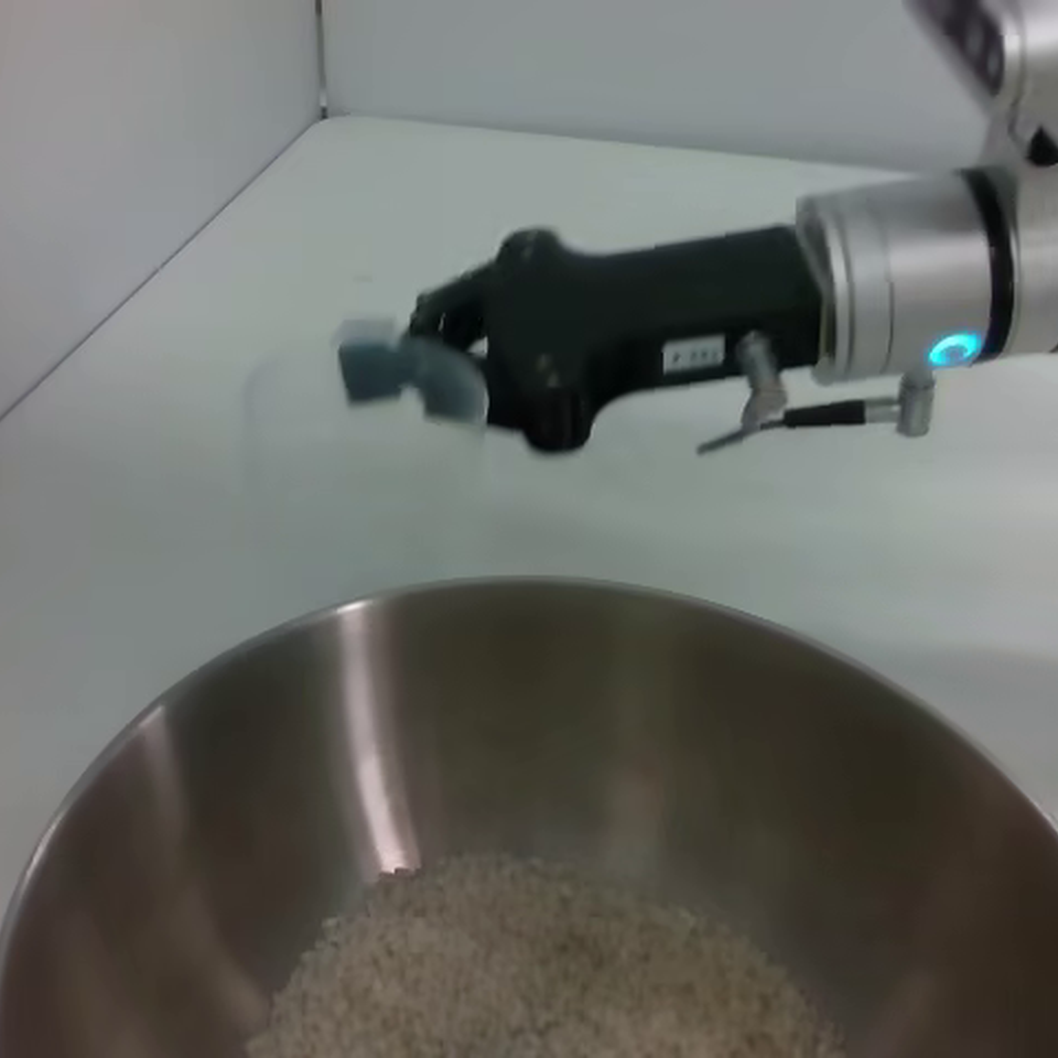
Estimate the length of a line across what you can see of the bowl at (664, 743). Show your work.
Physical size: about 21.4 cm
Edges: (54, 819), (1050, 819)
Size in pixels = 1050 - 54 = 996 px
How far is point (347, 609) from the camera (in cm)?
34.7
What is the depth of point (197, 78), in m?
0.68
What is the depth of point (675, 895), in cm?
36.6
